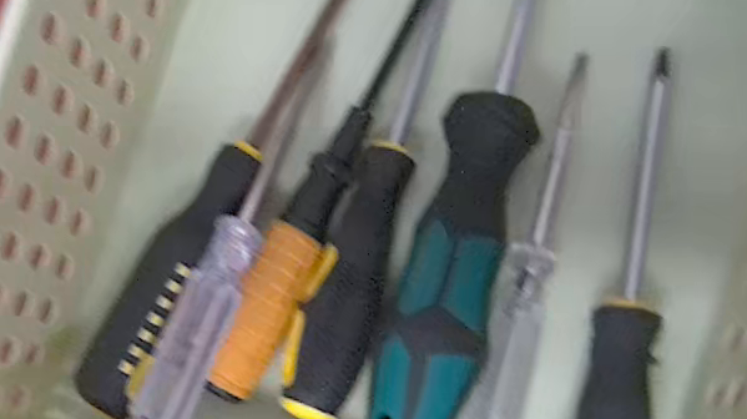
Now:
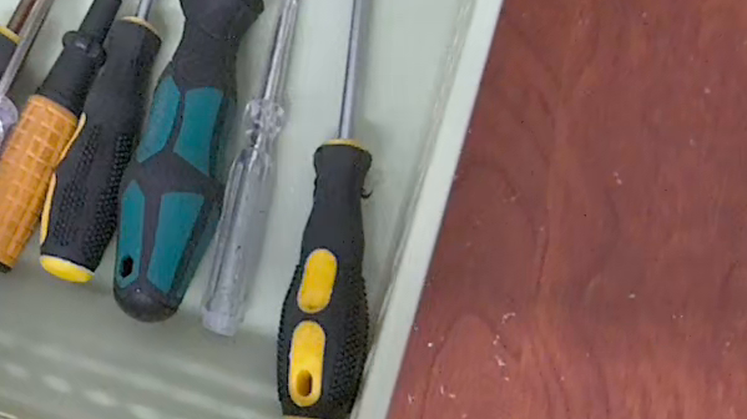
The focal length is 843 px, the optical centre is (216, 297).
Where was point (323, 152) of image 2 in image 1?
[607, 313]
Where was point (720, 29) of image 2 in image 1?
out of view
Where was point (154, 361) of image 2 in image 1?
out of view
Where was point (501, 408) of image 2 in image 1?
out of view
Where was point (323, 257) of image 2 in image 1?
out of view
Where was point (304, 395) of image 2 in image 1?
out of view
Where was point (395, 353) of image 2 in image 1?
out of view
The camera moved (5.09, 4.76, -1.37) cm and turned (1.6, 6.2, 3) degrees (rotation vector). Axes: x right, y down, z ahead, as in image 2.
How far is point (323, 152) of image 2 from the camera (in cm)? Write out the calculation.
In image 1: (607, 313)
Lens distortion: small, but non-square pixels can throw off triangulation
Estimated depth ~ 26.2 cm
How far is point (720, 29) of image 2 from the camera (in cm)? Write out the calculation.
In image 1: out of view, so can't triangulate
Estimated depth ~ 25.7 cm
